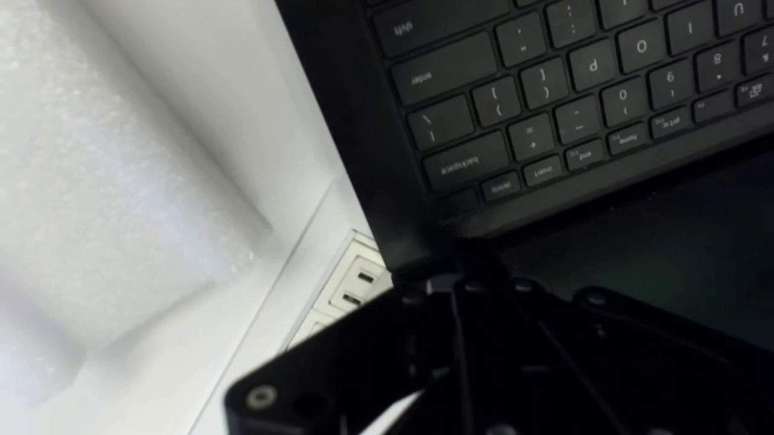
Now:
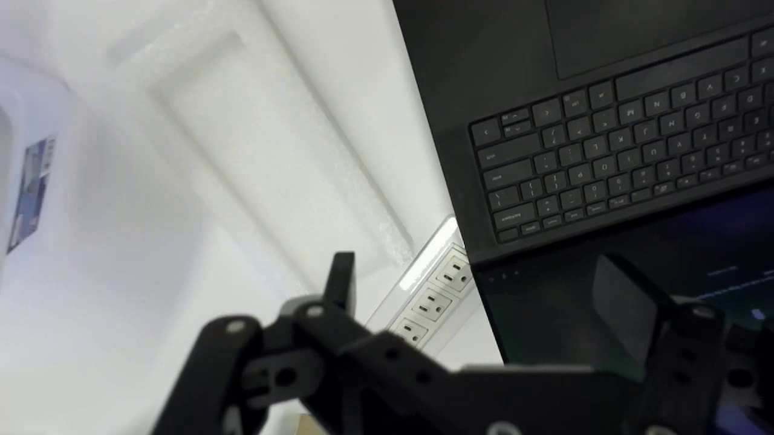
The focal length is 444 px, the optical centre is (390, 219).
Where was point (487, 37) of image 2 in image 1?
out of view
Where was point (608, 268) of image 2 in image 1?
on the gripper
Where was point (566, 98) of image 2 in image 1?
out of view
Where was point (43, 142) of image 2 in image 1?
out of view
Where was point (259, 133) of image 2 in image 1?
out of view
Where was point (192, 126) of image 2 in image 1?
out of view
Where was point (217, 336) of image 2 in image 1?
on the gripper
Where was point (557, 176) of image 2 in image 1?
[548, 69]
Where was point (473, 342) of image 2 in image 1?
hidden
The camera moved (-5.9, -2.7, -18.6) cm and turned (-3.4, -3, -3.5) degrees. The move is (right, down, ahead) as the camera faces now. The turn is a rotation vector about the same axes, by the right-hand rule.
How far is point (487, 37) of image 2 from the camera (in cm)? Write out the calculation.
In image 1: out of view, so can't triangulate
Depth ≈ 30.3 cm
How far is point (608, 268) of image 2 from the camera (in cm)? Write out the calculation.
In image 1: it moves with the camera, so can't triangulate
Depth ≈ 15.2 cm
